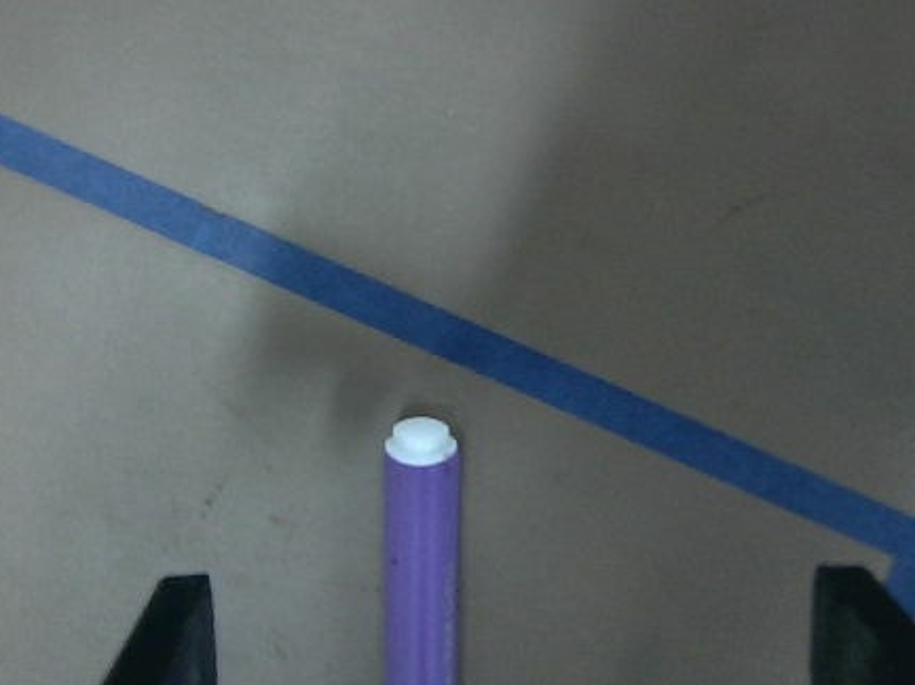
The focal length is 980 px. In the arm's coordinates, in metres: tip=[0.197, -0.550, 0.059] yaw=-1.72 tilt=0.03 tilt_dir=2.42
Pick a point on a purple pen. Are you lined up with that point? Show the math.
Purple pen: pixel (425, 597)
Where the gripper would land: (492, 471)
Gap right in the picture ≈ -0.015 m
Gap up in the picture ≈ -0.023 m
Picture right, in the arm's axes = (cos(yaw), sin(yaw)) = (cos(-1.72), sin(-1.72)) = (-0.149, -0.989)
Picture up, in the arm's axes = (-sin(yaw), cos(yaw)) = (0.989, -0.149)
Move = gap right × picture right + gap up × picture up = -0.015 × (-0.149, -0.989) + (-0.023) × (0.989, -0.149) = (-0.021, 0.018) m
Goal = tip + move = (0.197, -0.550) + (-0.021, 0.018) = (0.176, -0.532) m
Length of the move = √((-0.021)² + 0.018²) = 0.028 m
Lined up (within 0.02 m)? 0.028 ≥ 0.02, so no
